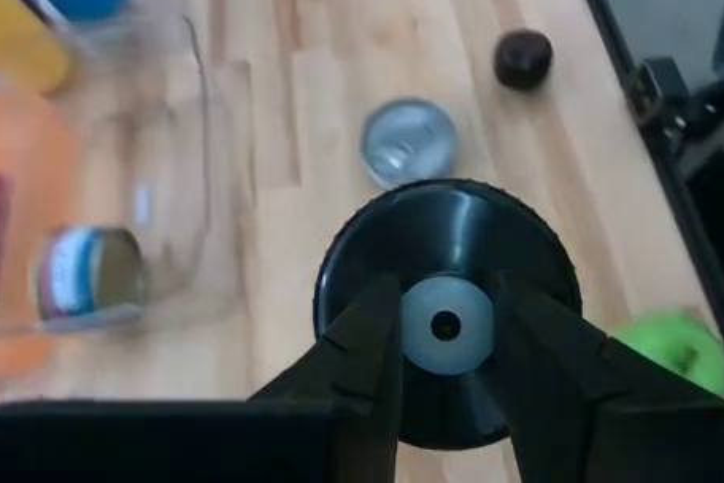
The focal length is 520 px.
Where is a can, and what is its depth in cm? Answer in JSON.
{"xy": [410, 140], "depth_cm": 45.6}
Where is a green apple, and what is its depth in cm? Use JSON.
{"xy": [672, 339], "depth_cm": 33.9}
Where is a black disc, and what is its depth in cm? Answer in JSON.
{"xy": [442, 227], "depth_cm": 11.9}
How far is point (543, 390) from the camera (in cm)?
7.7
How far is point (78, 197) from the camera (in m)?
0.488
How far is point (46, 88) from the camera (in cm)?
52.5
